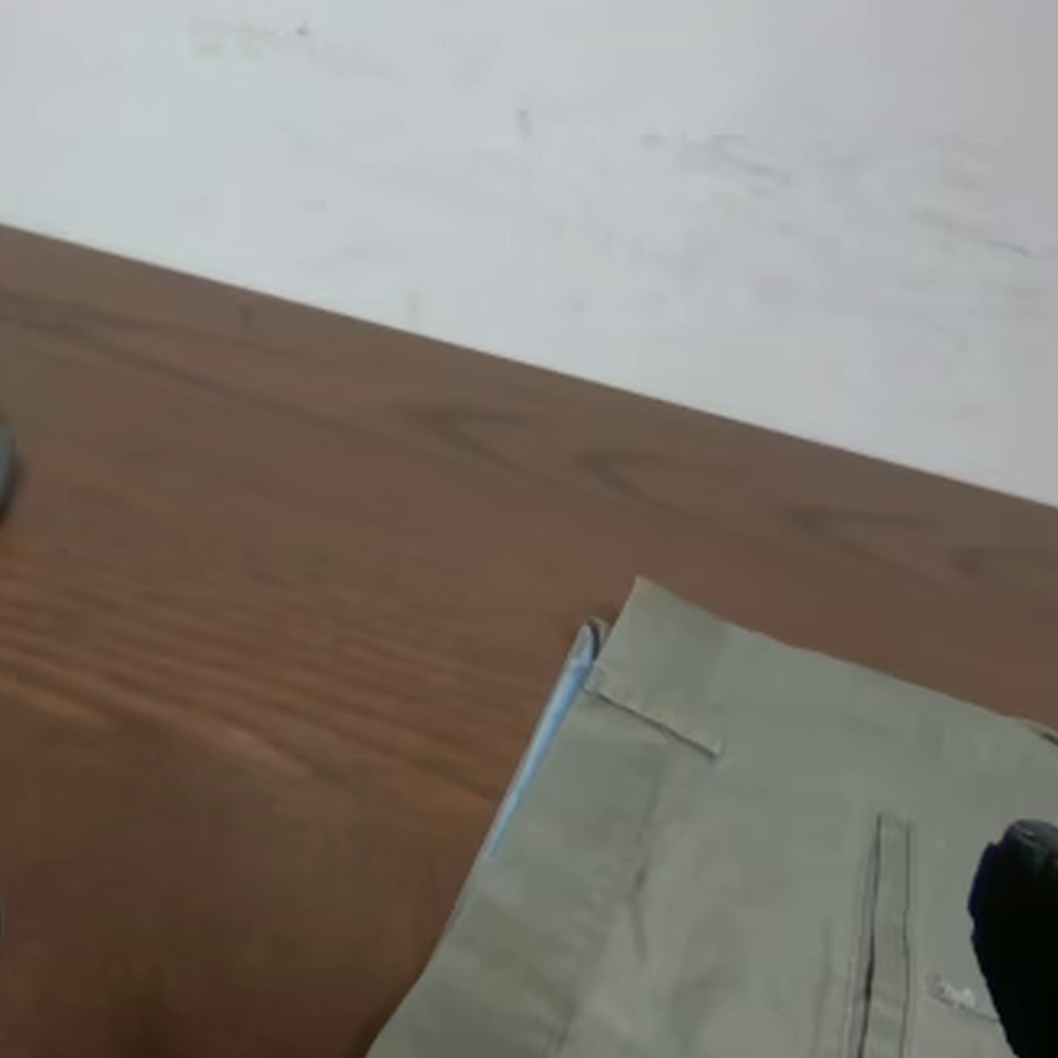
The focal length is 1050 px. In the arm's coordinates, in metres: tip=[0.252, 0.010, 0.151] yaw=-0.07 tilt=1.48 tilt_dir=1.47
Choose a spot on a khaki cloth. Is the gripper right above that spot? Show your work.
Khaki cloth: at (772, 801)
Going straight down, the gripper lands: below the picture
Offset right in the picture ≈ 0.149 m
Offset up in the picture ≈ 0.193 m
Picture right, in the arm's axes = (cos(yaw), sin(yaw)) = (cos(-0.07), sin(-0.07)) = (0.998, -0.070)
Picture up, in the arm's axes = (-sin(yaw), cos(yaw)) = (0.070, 0.998)
Move = offset right × picture right + offset up × picture up = 0.149 × (0.998, -0.070) + 0.193 × (0.070, 0.998) = (0.162, 0.182) m
Goal = tip + move = (0.252, 0.010) + (0.162, 0.182) = (0.414, 0.192) m
Distance to move = √(0.162² + 0.182²) = 0.244 m
Lined up (within 0.02 m)? 0.244 ≥ 0.02, so no
